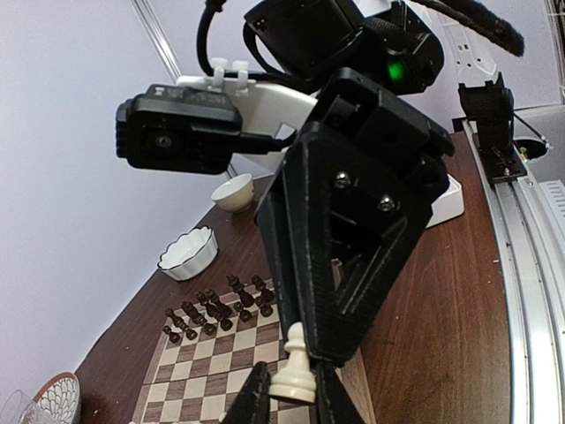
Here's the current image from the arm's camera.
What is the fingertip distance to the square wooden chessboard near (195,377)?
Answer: 279 millimetres.
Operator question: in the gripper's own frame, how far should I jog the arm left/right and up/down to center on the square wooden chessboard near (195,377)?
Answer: Left by 116 millimetres, down by 211 millimetres.
